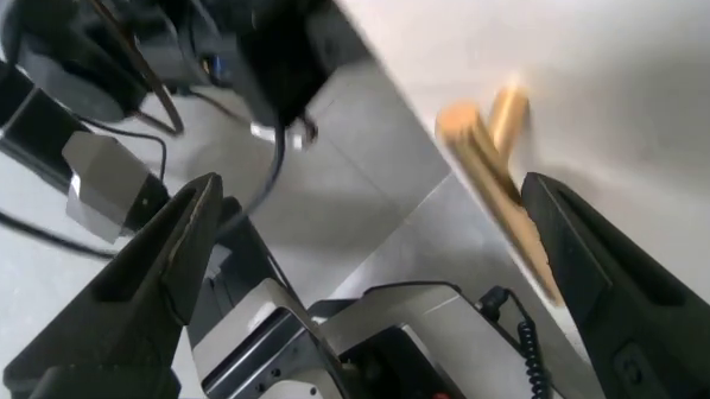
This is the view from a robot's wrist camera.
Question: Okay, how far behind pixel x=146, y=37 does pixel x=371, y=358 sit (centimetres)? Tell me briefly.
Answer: 35.5 cm, approximately.

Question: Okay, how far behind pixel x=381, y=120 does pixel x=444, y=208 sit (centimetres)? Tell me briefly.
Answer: 13.8 cm, approximately.

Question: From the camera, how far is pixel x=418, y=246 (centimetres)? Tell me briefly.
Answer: 90.8 cm.

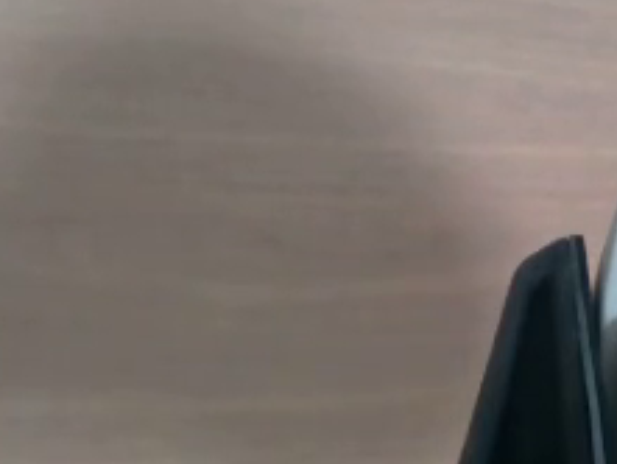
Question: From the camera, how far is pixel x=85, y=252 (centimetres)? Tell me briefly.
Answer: 25.1 cm.

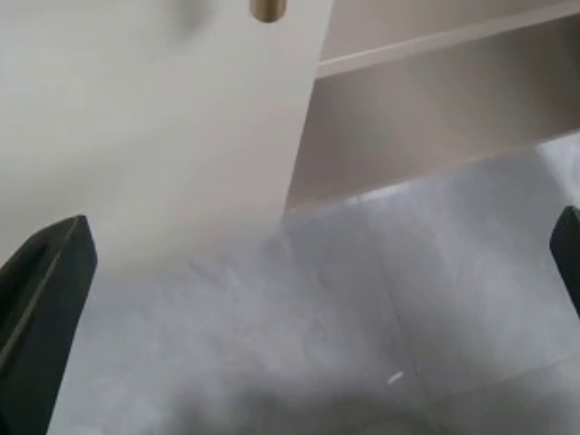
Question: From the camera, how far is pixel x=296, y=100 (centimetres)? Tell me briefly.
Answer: 34.6 cm.

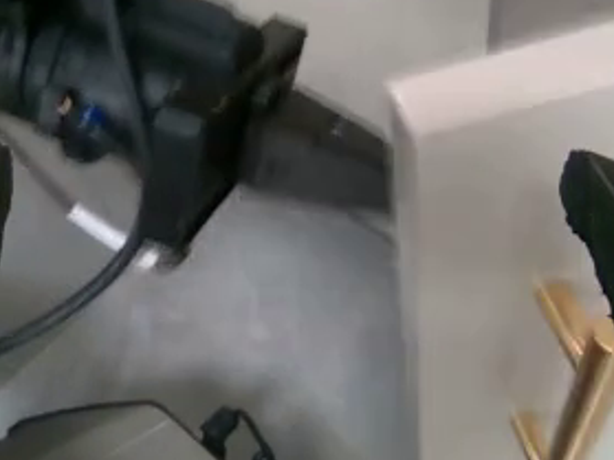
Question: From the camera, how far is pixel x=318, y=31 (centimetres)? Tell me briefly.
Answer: 71.7 cm.

